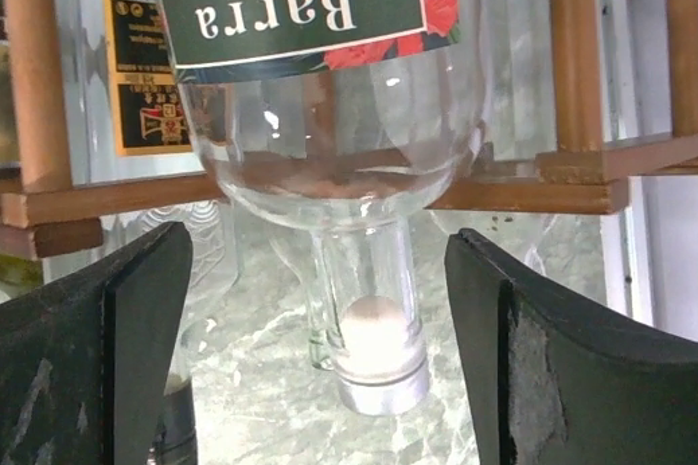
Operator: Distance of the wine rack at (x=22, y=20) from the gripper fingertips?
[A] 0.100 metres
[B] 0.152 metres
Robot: [A] 0.100 metres
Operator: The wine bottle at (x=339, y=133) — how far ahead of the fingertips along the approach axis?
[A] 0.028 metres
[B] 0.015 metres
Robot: [B] 0.015 metres
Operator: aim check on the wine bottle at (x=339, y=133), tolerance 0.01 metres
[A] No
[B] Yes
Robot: [A] No
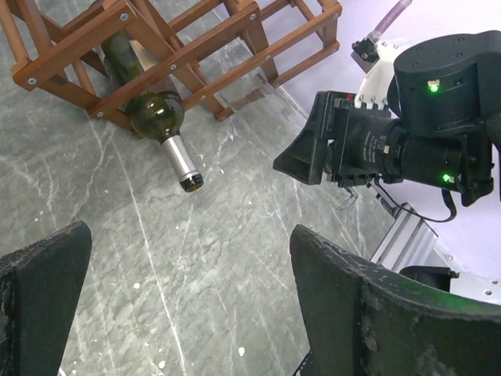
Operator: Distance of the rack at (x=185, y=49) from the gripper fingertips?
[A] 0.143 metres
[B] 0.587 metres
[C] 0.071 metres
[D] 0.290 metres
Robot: [D] 0.290 metres
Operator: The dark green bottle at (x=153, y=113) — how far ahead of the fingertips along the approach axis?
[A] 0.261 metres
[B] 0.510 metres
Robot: [A] 0.261 metres
